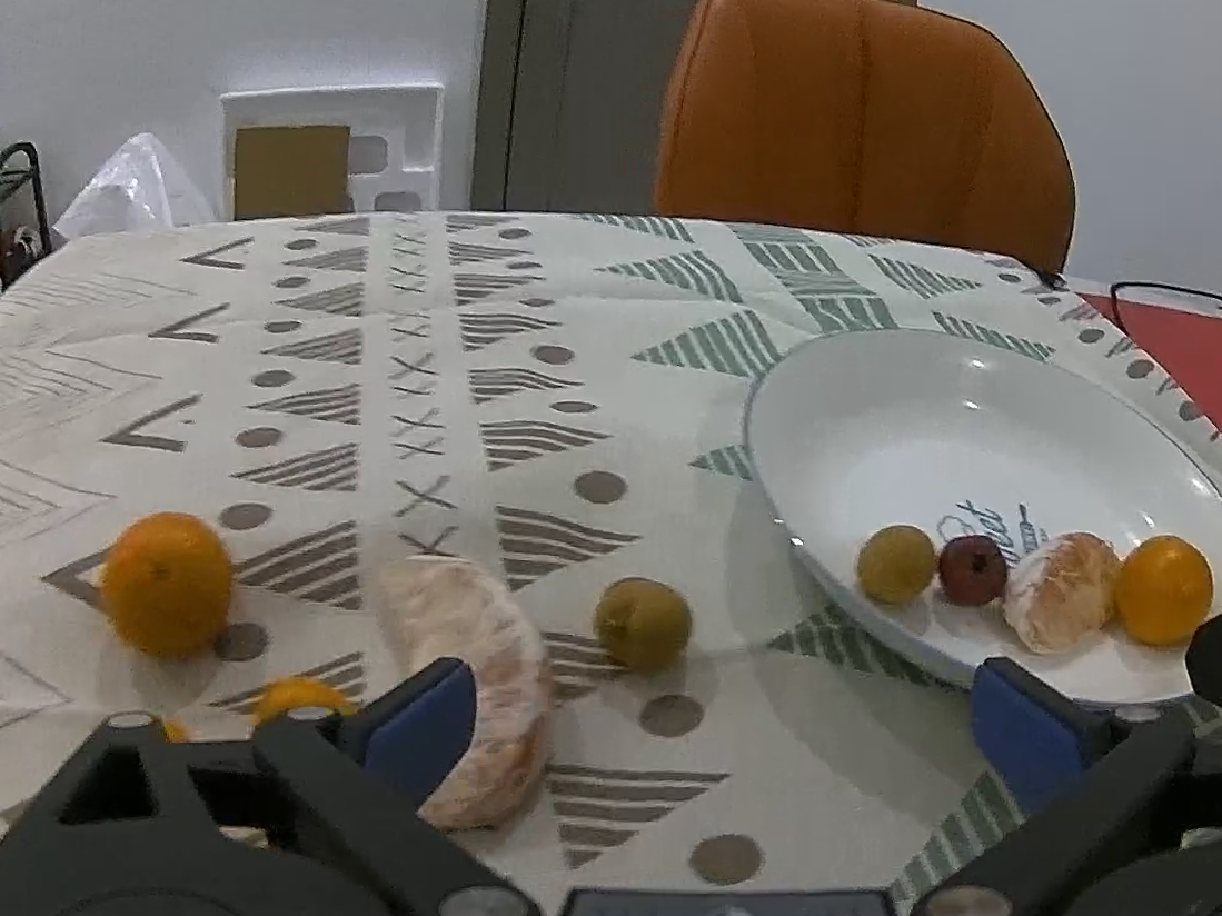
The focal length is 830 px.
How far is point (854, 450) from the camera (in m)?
0.334
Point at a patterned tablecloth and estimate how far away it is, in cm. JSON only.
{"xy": [380, 352], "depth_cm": 34.8}
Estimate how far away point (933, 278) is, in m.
0.531
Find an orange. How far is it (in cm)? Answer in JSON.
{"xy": [166, 583], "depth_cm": 19.1}
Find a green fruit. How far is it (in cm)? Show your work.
Position in the image: (642, 621)
Edges: (594, 618), (689, 635)
Apparent size = sqrt((689 - 594)^2 + (635 - 618)^2) = 97 px
Actual size ≈ 2.8 cm
Depth = focal length * actual size / apparent size = 830 * 2.8 / 97 = 24.0 cm
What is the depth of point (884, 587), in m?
0.267
